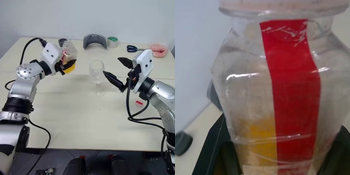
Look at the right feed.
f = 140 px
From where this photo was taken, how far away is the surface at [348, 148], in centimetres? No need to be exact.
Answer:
Estimated at 6 centimetres.
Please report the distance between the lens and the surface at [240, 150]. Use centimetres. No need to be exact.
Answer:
Roughly 6 centimetres from the viewpoint.
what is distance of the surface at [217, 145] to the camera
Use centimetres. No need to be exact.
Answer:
Roughly 6 centimetres.
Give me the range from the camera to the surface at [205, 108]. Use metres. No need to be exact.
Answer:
Roughly 0.51 metres.
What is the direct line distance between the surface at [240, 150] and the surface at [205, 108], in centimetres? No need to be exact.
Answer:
Estimated: 49 centimetres.
